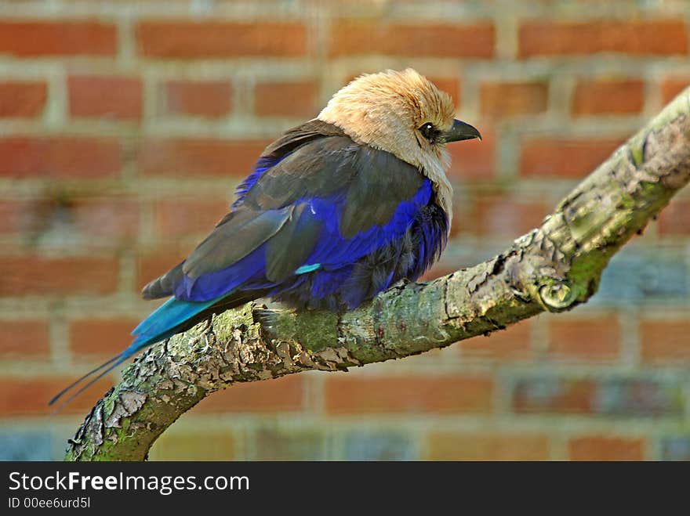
The overall length of the brick @ (219, 39) works out to 0.22m.
